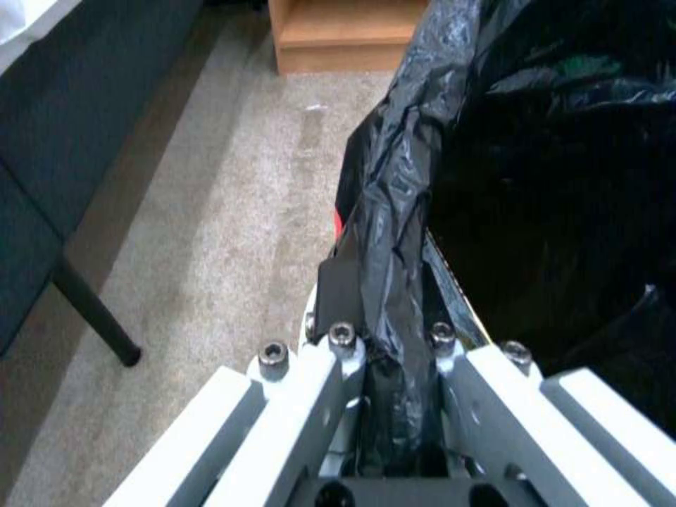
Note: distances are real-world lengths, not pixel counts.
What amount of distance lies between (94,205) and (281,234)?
0.402 m

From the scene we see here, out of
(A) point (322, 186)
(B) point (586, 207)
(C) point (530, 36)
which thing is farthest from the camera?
(A) point (322, 186)

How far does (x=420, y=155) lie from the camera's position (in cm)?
11.1

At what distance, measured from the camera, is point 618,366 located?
211mm

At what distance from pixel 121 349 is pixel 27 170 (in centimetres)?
23.3

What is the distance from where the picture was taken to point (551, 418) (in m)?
0.068

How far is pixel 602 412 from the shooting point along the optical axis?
0.228 ft

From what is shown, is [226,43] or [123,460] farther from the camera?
[226,43]

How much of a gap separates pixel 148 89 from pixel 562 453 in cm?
60.6

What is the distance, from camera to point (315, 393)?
7.8cm

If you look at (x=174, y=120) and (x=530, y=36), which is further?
(x=174, y=120)

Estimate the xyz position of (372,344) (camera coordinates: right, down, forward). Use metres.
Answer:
(0.010, 0.019, 0.094)

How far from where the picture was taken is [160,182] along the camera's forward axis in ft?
2.355

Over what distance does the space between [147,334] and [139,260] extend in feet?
0.426

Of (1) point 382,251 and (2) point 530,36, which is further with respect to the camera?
(2) point 530,36

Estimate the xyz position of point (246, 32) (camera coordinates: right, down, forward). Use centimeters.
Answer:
(-27.8, -50.6, 105.2)

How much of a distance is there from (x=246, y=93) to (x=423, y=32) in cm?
83.0

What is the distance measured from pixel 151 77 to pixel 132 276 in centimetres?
25.4

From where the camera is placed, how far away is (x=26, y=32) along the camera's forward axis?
1.005 feet

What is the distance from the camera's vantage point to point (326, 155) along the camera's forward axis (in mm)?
732

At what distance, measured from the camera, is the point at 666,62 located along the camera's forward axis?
6.25 inches

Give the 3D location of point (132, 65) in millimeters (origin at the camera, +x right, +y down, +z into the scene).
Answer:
(-289, -198, 483)

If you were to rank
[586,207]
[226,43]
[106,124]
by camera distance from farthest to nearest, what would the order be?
[226,43], [106,124], [586,207]
